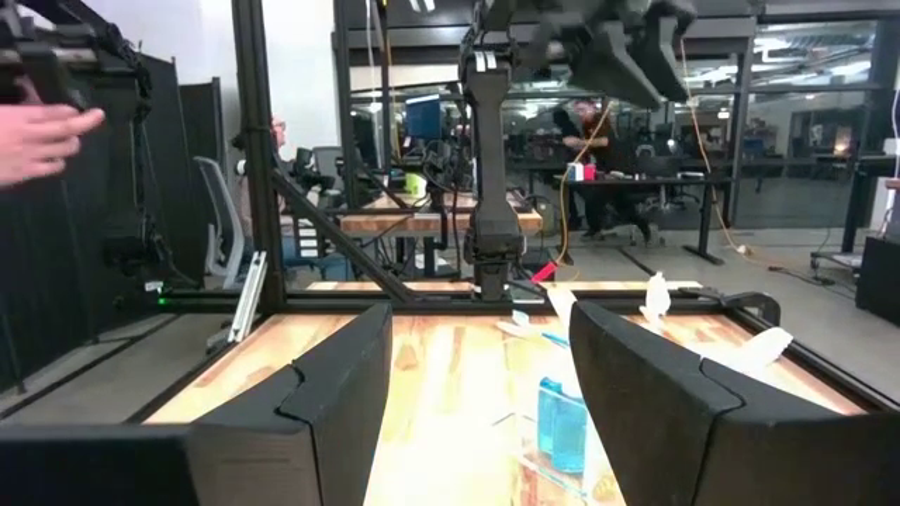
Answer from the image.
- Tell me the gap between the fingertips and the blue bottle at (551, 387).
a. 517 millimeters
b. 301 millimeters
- b. 301 millimeters
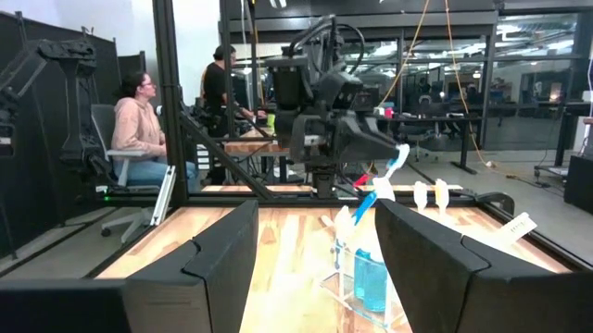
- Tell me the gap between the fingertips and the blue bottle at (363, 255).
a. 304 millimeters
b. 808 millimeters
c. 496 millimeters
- a. 304 millimeters
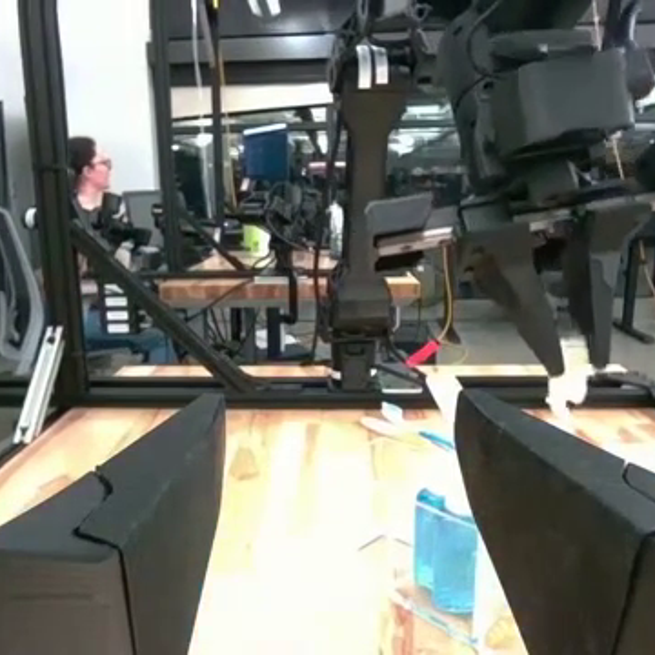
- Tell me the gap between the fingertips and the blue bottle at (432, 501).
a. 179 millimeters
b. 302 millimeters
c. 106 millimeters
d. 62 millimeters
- b. 302 millimeters
